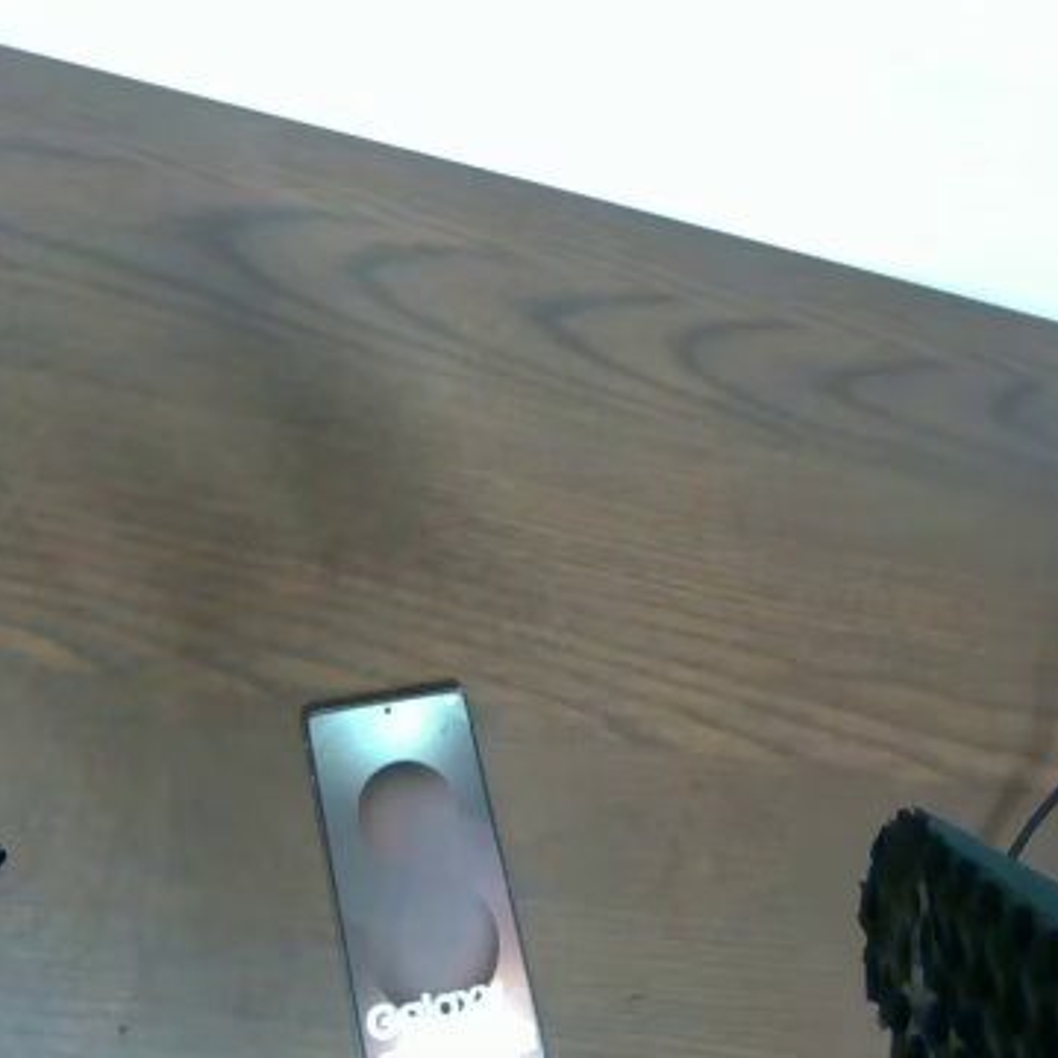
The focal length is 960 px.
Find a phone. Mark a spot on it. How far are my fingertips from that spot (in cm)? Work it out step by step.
Where the fingertips would meet: pixel (418, 867), depth ≈ 9.5 cm
Phone: pixel (404, 806), depth ≈ 42.7 cm
Ahead = object depth - fingertip depth = 42.7 - 9.5 = 33.2 cm
Right of the fingertips ≈ -1.0 cm
Down from the fingertips ≈ 9.0 cm
Total distance = √(ahead² + right² + down²) = √(33.2² + (-1.0)² + 9.0²) = 34.4 cm
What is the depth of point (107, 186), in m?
0.520
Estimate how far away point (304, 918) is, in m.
0.399
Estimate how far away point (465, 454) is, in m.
0.512
